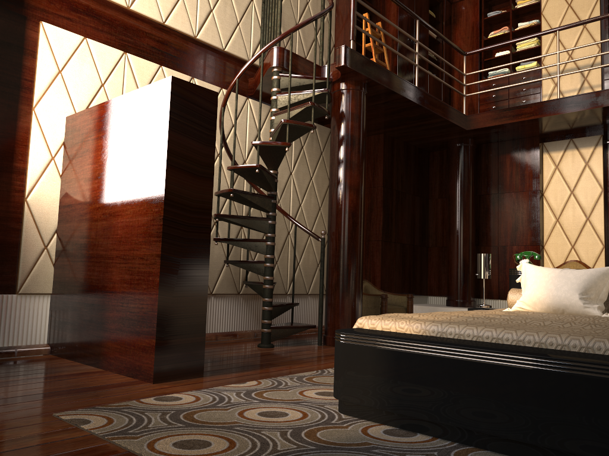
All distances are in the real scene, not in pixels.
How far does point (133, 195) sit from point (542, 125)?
14.4ft

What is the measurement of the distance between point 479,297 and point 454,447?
4.67 m

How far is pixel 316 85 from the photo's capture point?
4354 mm

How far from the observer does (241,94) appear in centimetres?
483

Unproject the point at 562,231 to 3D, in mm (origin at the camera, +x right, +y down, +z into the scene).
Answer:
(2775, 35, 5678)

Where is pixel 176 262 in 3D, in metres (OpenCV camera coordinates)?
(-0.65, 0.18, 2.69)

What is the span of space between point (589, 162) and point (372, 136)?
2306mm

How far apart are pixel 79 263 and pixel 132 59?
64.5 inches

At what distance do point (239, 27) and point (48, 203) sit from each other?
234 centimetres

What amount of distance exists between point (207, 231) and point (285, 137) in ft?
4.62

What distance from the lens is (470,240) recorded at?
19.5 ft

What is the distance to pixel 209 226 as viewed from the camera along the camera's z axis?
285 centimetres

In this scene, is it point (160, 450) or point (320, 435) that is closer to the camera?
point (160, 450)

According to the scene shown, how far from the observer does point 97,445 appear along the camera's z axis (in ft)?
5.34

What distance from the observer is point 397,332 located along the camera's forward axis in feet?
7.08

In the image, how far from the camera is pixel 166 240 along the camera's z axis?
8.68ft

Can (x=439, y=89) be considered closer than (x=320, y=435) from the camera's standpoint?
No

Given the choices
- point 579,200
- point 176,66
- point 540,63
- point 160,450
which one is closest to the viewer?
point 160,450

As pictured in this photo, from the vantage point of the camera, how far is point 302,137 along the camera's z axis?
5.29 m

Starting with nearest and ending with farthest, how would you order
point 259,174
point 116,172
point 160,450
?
point 160,450 → point 116,172 → point 259,174

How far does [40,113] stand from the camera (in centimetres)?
339

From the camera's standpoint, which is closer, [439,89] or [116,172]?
[116,172]

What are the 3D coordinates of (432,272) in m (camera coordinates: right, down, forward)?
(1.59, 0.55, 6.56)
